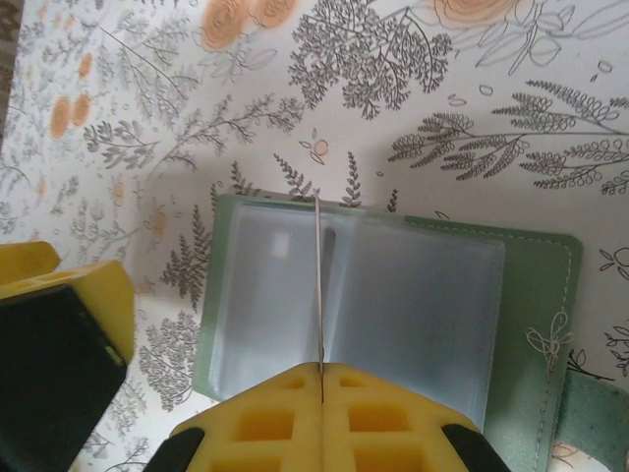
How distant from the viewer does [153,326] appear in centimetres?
23.8

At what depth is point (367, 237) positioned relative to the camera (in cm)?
15.5

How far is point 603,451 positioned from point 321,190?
0.435 ft

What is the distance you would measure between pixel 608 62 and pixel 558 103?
0.017m

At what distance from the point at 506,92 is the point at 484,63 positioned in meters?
0.015

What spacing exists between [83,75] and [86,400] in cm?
31.2

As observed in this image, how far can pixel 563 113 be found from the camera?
12.3cm

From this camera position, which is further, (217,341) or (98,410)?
(217,341)

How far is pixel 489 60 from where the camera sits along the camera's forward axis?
0.138 m

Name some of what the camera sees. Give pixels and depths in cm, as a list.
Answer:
- open card holder (413, 295): 14.2 cm
- worktop (491, 118): 13.6 cm

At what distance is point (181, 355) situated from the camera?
220 mm

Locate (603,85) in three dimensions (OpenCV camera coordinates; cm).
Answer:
(8.9, -4.7, 11.8)

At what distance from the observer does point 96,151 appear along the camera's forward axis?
0.985 feet

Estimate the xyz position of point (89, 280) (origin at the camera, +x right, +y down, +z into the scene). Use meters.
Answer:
(-0.072, 0.014, 0.120)

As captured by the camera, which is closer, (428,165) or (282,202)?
(428,165)

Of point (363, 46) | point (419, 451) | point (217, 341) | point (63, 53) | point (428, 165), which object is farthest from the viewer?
point (63, 53)

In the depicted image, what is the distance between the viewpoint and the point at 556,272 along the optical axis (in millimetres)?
120

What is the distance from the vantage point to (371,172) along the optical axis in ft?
0.529
